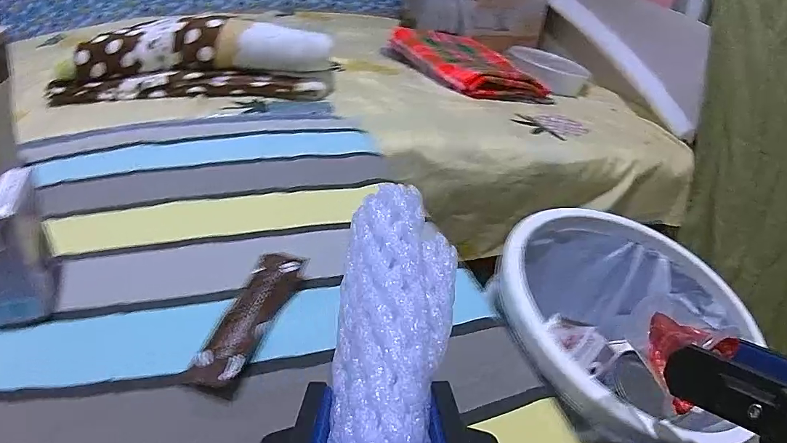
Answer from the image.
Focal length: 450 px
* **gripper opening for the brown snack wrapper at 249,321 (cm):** 2.4
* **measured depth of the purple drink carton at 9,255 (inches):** 6.3
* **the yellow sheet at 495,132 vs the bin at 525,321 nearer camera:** bin
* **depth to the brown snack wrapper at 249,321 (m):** 0.212
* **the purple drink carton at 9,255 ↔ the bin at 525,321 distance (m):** 0.278
